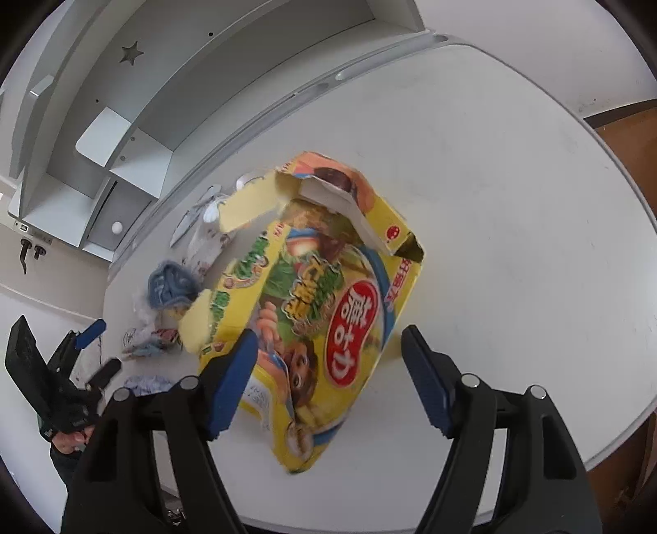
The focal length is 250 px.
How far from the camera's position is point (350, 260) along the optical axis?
121 mm

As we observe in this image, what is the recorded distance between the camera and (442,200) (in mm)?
135

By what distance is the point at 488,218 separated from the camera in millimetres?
119

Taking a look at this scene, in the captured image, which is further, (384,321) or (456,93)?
(456,93)

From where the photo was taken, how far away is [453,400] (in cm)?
6.6

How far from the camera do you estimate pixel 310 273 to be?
131 mm

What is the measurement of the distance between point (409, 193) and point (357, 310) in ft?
0.28

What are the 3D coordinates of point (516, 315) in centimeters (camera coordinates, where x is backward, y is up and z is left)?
(-9.9, -2.2, -9.2)

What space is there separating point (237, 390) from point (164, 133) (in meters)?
0.51

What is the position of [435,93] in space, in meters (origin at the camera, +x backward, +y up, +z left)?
(-0.161, 0.149, -0.088)

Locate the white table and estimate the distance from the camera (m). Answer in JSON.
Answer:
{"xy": [513, 197], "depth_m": 0.114}

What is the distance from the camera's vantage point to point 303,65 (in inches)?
11.03

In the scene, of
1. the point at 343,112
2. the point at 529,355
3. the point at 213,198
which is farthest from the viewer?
the point at 213,198

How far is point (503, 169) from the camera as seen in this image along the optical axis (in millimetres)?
120

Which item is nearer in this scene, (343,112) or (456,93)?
(456,93)

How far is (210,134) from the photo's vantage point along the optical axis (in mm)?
330

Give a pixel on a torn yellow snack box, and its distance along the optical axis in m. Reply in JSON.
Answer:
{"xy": [320, 304], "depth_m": 0.125}

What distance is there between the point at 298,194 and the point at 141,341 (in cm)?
21.8

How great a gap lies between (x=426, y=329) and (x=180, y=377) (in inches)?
8.54
